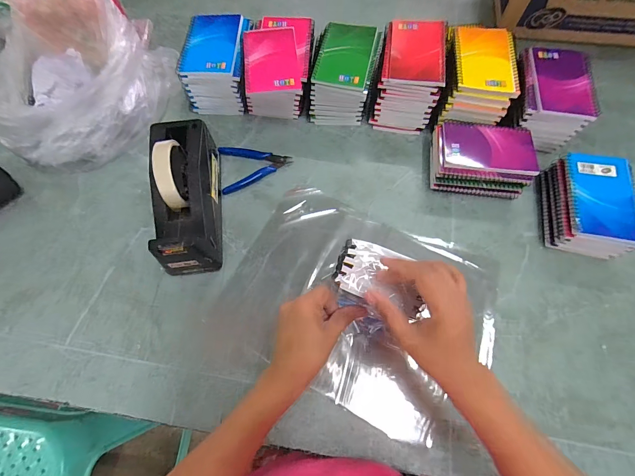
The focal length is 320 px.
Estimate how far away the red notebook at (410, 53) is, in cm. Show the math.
Edges: (413, 20), (413, 85)
True size ≈ 10.2 cm
Size in pixels = 85 - 20 = 65 px
Distance = focal length · true size / size in pixels = 320 · 10.2 / 65 = 50.2 cm
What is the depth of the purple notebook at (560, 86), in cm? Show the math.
Edges: (564, 49), (564, 113)
True size ≈ 9.6 cm
Size in pixels = 113 - 49 = 64 px
Distance = focal length · true size / size in pixels = 320 · 9.6 / 64 = 48.0 cm
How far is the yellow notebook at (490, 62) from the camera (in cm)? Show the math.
Edges: (486, 28), (486, 93)
True size ≈ 10.1 cm
Size in pixels = 93 - 28 = 65 px
Distance = focal length · true size / size in pixels = 320 · 10.1 / 65 = 49.7 cm
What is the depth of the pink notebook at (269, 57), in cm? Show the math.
Edges: (272, 28), (272, 92)
True size ≈ 10.1 cm
Size in pixels = 92 - 28 = 64 px
Distance = focal length · true size / size in pixels = 320 · 10.1 / 64 = 50.5 cm
